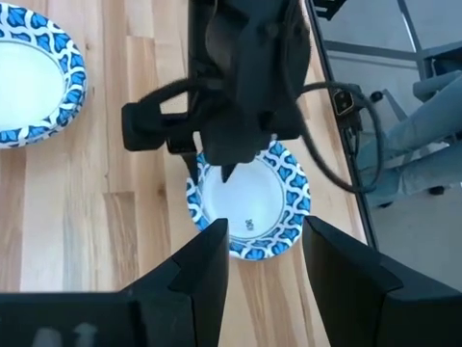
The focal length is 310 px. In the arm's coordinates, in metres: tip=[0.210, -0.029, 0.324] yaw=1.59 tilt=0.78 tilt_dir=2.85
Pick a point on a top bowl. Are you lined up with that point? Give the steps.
Top bowl: at (7, 78)
Spot straight below the gripper: (170, 284)
Gap right in the image: about -0.232 m
Gap up in the image: about 0.245 m
Image right, in the arm's axes = (cos(yaw), sin(yaw)) = (cos(1.59), sin(1.59)) = (-0.019, 1.000)
Image up, in the arm's axes = (-sin(yaw), cos(yaw)) = (-1.000, -0.019)
Move = gap right * image right + gap up * image up = -0.232 * (-0.019, 1.000) + 0.245 * (-1.000, -0.019) = (-0.241, -0.237) m
New position = tip + move = (0.210, -0.029) + (-0.241, -0.237) = (-0.031, -0.266) m
Length of the move = sqrt((-0.241)^2 + (-0.237)^2) = 0.338 m
Lined up (within 0.02 m)? 0.338 >= 0.02, so no
